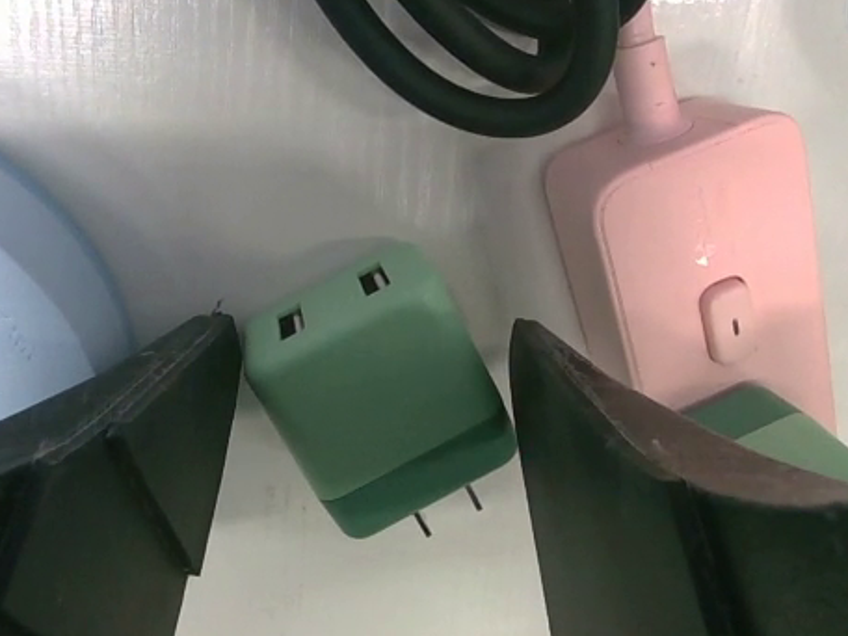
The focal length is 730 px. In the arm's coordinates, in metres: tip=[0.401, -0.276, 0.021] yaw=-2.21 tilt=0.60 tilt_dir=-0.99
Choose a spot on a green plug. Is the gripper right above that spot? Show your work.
Green plug: pixel (367, 371)
Going straight down, the gripper lands at: (370, 327)
Offset right in the picture ≈ -0.003 m
Offset up in the picture ≈ 0.001 m
Picture right, in the arm's axes = (cos(yaw), sin(yaw)) = (cos(-2.21), sin(-2.21)) = (-0.597, -0.803)
Picture up, in the arm's axes = (-sin(yaw), cos(yaw)) = (0.803, -0.597)
Move = offset right × picture right + offset up × picture up = -0.003 × (-0.597, -0.803) + 0.001 × (0.803, -0.597) = (0.003, 0.002) m
Goal = tip + move = (0.401, -0.276) + (0.003, 0.002) = (0.404, -0.274) m
Distance to move = √(0.003² + 0.002²) = 0.004 m
Lined up (within 0.02 m)? 0.004 < 0.02, so yes
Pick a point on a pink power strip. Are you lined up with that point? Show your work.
Pink power strip: pixel (685, 231)
Going straight down, the gripper lands at: (370, 327)
Offset right in the picture ≈ 0.054 m
Offset up in the picture ≈ 0.024 m
Picture right, in the arm's axes = (cos(yaw), sin(yaw)) = (cos(-2.21), sin(-2.21)) = (-0.597, -0.803)
Picture up, in the arm's axes = (-sin(yaw), cos(yaw)) = (0.803, -0.597)
Move = offset right × picture right + offset up × picture up = 0.054 × (-0.597, -0.803) + 0.024 × (0.803, -0.597) = (-0.013, -0.058) m
Goal = tip + move = (0.401, -0.276) + (-0.013, -0.058) = (0.388, -0.334) m
Distance to move = √((-0.013)² + (-0.058)²) = 0.059 m
Lined up (within 0.02 m)? 0.059 ≥ 0.02, so no
